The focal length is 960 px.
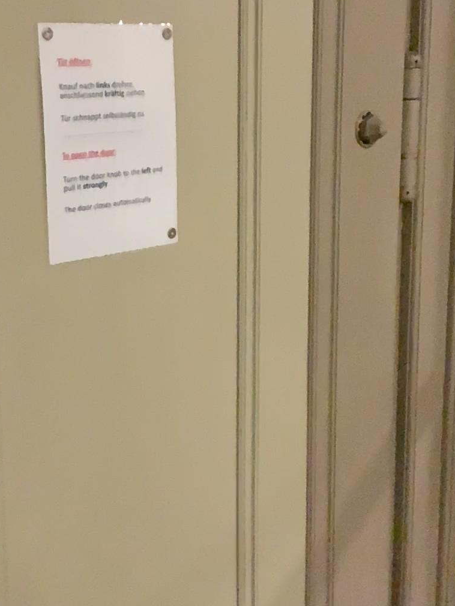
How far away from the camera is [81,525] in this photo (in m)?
1.30

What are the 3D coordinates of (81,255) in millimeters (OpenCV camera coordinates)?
(-187, -61, 1216)

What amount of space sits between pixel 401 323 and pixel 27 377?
774mm

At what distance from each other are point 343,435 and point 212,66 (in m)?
0.67

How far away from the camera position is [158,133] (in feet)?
4.14

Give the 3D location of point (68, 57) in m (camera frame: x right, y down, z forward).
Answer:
(-0.19, -0.30, 1.14)

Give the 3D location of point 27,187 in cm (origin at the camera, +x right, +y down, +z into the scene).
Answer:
(-24, -14, 115)

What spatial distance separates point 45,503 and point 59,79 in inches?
21.3

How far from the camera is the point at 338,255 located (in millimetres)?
1521

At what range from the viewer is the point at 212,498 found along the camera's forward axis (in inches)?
57.5

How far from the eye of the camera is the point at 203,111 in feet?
4.29

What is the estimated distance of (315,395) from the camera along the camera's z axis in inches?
60.1

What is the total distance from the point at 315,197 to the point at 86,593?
2.14ft

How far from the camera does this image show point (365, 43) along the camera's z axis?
1.50 m

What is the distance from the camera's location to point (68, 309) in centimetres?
122

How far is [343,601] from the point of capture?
171 centimetres
